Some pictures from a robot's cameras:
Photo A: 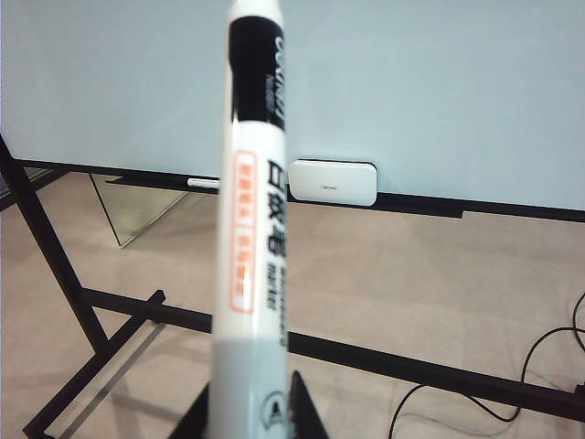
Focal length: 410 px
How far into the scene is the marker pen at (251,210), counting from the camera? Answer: 8.9 cm.
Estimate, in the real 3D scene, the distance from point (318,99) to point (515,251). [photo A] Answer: 125.5 cm.
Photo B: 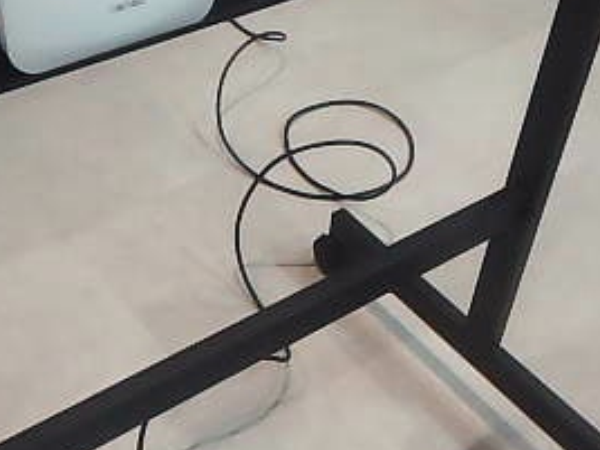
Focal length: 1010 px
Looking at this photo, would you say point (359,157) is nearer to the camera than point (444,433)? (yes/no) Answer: No.
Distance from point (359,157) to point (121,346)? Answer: 51.8 cm.
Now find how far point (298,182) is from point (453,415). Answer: 45.7 cm.
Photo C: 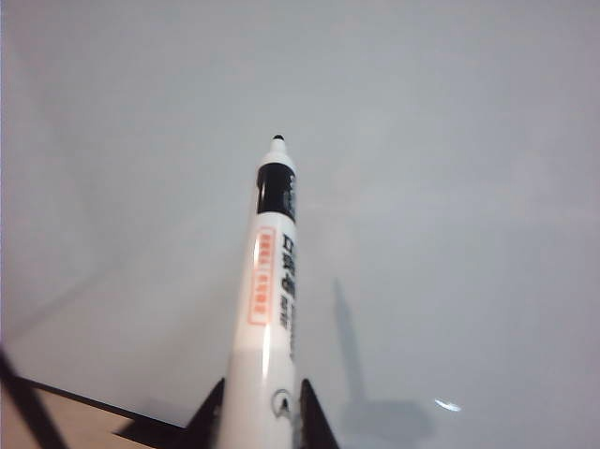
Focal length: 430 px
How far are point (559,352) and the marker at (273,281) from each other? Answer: 32.8 cm.
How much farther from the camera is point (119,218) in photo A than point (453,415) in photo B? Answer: 60.4 cm.
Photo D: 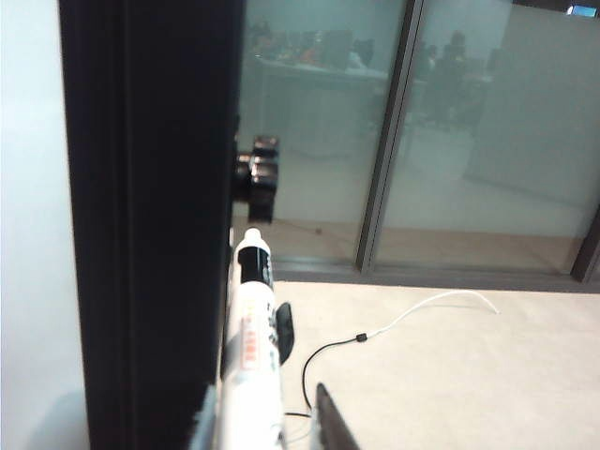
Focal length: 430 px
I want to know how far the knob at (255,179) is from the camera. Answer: 10.0 cm.
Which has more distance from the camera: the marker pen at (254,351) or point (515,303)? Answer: Point (515,303).
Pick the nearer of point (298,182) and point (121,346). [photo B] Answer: Point (121,346).
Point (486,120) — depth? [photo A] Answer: 49.0 cm.
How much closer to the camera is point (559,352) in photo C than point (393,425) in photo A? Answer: 66.8 cm.
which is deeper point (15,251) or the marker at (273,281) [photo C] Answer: Point (15,251).
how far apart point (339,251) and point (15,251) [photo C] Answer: 49.4 cm.
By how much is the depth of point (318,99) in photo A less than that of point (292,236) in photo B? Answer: 89.7 cm.
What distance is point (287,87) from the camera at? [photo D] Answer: 154.3 cm.
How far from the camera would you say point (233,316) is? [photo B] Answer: 133.0 cm.
